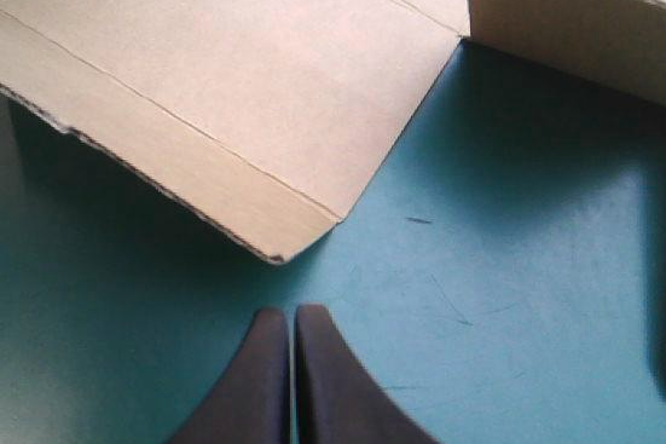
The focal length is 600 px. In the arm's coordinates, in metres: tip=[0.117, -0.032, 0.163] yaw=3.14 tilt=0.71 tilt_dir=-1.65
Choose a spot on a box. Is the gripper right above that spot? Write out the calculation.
Box: pixel (218, 79)
Spot straight below the gripper: (275, 377)
Offset right in the image: about -0.021 m
Offset up in the image: about 0.124 m
Image right, in the arm's axes = (cos(yaw), sin(yaw)) = (cos(3.14), sin(3.14)) = (-1.000, 0.002)
Image up, in the arm's axes = (-sin(yaw), cos(yaw)) = (-0.002, -1.000)
Move = offset right * image right + offset up * image up = -0.021 * (-1.000, 0.002) + 0.124 * (-0.002, -1.000) = (0.021, -0.124) m
Goal = tip + move = (0.117, -0.032) + (0.021, -0.124) = (0.138, -0.156) m
Distance to move = sqrt(0.021^2 + (-0.124)^2) = 0.126 m
Lined up (within 0.02 m)? 0.126 >= 0.02, so no
